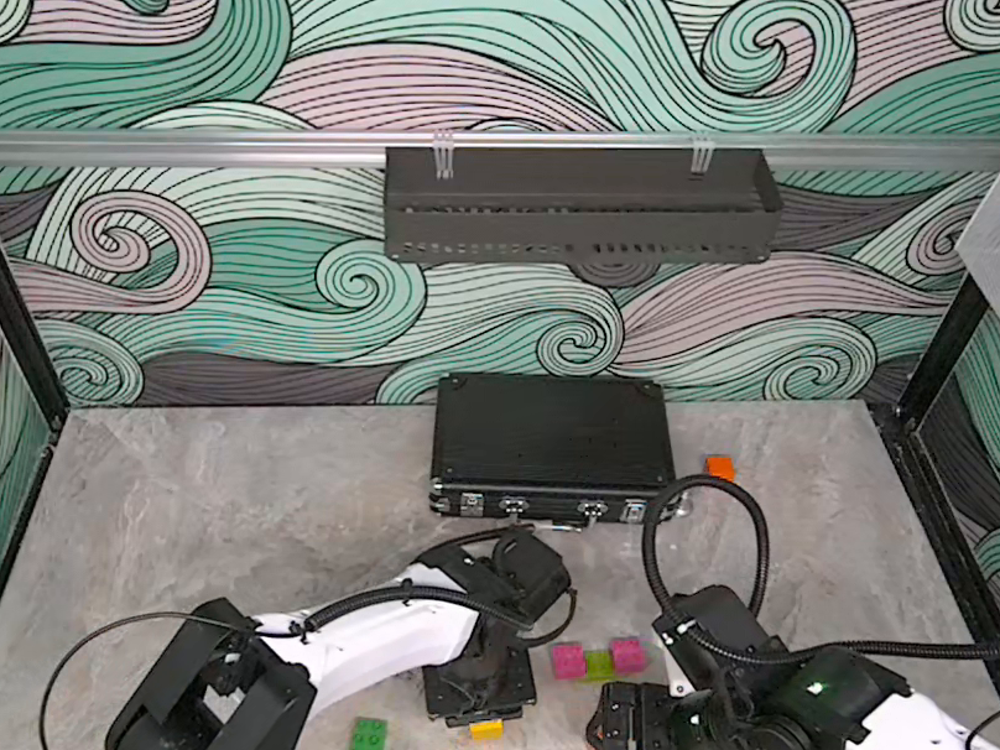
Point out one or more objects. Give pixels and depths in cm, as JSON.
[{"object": "dark green long lego brick", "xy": [369, 745], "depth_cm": 91.0}]
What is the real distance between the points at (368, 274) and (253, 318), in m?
0.173
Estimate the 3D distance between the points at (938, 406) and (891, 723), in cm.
84.0
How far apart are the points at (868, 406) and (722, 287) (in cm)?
30.1
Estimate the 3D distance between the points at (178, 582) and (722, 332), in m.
0.765
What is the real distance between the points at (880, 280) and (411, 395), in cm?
62.4
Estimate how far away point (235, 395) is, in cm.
126.6
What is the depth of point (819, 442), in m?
1.203
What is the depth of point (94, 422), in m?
1.227
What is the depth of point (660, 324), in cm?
118.5
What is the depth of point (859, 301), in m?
1.159
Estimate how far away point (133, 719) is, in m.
0.535
